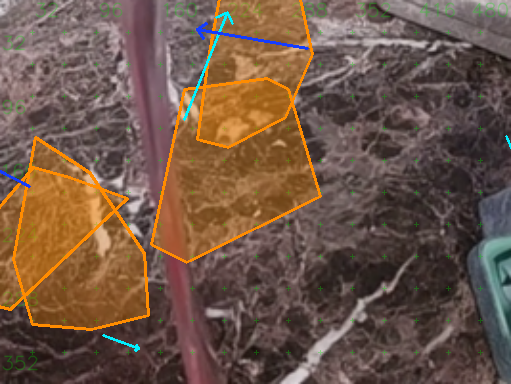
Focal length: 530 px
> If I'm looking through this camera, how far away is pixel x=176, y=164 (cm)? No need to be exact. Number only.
23
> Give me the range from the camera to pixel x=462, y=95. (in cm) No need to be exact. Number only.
26
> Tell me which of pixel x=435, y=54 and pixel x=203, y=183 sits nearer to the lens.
pixel x=203, y=183
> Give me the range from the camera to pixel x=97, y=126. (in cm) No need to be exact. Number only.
23
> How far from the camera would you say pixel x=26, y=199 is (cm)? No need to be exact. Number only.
22
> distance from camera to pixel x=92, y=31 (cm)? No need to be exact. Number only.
26
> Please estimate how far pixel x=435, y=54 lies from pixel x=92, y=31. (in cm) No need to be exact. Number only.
18
